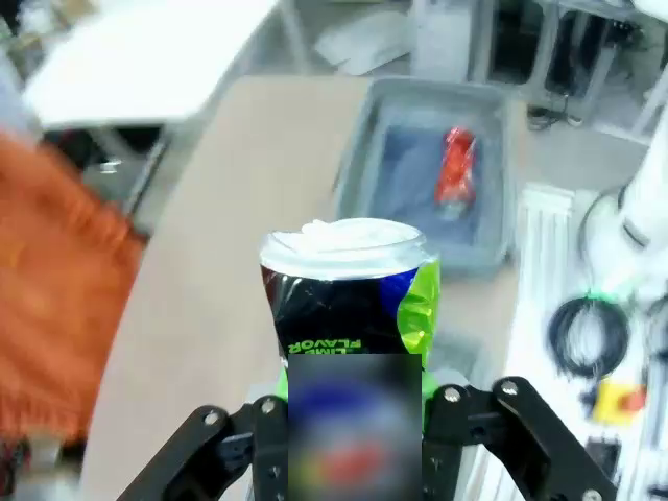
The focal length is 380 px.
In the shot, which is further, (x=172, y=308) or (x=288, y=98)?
(x=288, y=98)

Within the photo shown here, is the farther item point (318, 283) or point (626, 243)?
point (626, 243)

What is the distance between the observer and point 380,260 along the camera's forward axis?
10.2cm

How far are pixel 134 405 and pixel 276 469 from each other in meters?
0.538

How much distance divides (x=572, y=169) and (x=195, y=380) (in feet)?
5.396

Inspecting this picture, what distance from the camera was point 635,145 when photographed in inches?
55.19

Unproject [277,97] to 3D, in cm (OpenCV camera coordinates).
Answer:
(-11.5, -31.2, 69.2)

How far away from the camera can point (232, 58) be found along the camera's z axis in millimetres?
800

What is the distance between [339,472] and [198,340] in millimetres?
491

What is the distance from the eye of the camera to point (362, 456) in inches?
3.31

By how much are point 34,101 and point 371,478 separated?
5.105 feet

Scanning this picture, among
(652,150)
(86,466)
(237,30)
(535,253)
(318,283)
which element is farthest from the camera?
(237,30)

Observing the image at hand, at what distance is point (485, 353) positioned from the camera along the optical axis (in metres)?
0.451

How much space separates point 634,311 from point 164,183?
5.626 feet

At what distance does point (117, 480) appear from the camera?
44.4 cm

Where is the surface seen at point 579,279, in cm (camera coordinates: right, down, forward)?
(43.7, 4.1, 57.9)

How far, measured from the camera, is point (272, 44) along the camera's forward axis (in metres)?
2.039

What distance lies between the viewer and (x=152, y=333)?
1.765 ft

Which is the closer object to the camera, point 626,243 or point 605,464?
point 605,464

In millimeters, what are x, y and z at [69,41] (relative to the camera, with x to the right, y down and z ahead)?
(-1150, -929, 1141)

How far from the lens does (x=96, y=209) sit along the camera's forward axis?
63.6cm

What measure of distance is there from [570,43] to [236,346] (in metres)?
1.777

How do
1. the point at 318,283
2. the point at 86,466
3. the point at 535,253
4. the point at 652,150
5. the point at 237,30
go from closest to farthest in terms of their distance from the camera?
1. the point at 318,283
2. the point at 652,150
3. the point at 86,466
4. the point at 535,253
5. the point at 237,30
